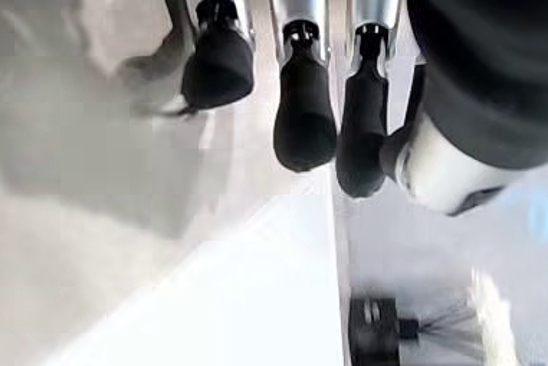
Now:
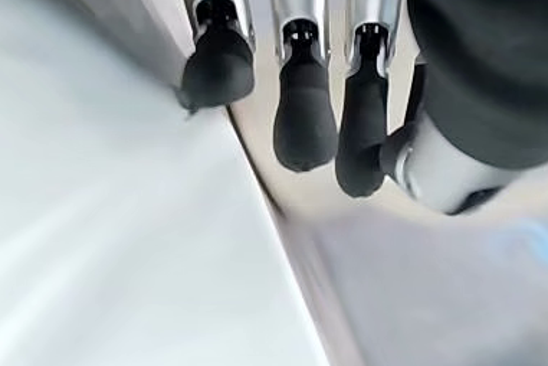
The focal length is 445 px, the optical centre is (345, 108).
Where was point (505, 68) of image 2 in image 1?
on the gripper
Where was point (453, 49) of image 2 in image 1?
on the gripper
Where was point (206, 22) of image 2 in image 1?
on the gripper
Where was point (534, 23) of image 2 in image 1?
on the gripper
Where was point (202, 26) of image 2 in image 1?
on the gripper
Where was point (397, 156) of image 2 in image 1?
on the gripper
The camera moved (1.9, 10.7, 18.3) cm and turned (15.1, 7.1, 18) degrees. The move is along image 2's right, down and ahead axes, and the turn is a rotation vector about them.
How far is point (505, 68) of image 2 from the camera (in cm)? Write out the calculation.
Match in image 1: it moves with the camera, so can't triangulate
Depth by eye ~ 6.7 cm
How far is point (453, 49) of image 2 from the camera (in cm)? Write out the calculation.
Match in image 1: it moves with the camera, so can't triangulate
Depth by eye ~ 7.1 cm
